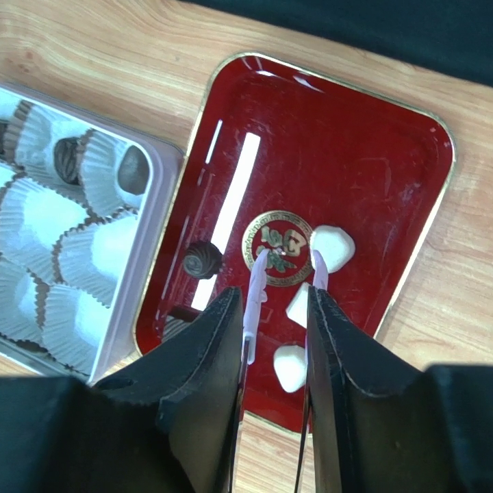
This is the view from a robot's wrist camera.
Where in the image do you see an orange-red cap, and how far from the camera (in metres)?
No orange-red cap in view, so I can't say.
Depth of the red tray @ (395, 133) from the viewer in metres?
Close to 0.290 m.
